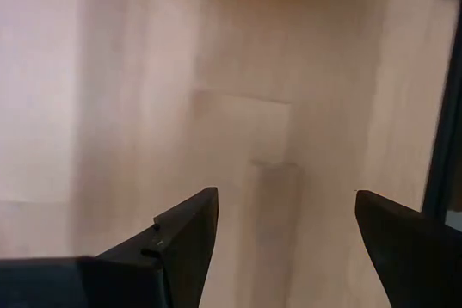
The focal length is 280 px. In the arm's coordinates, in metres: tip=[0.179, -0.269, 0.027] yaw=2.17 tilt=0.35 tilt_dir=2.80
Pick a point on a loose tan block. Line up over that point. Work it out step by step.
Loose tan block: pixel (274, 200)
Going straight down, the gripper lands at: (263, 184)
Offset right in the image ≈ 0.007 m
Offset up in the image ≈ -0.010 m
Image right, in the arm's axes = (cos(yaw), sin(yaw)) = (cos(2.17), sin(2.17)) = (-0.564, 0.826)
Image up, in the arm's axes = (-sin(yaw), cos(yaw)) = (-0.826, -0.564)
Move = offset right × image right + offset up × image up = 0.007 × (-0.564, 0.826) + (-0.010) × (-0.826, -0.564) = (0.004, 0.011) m
Target = tip + move = (0.179, -0.269) + (0.004, 0.011) = (0.183, -0.258) m
Length of the move = √(0.004² + 0.011²) = 0.012 m
Lined up already (within 0.02 m)? 0.012 < 0.02, so yes
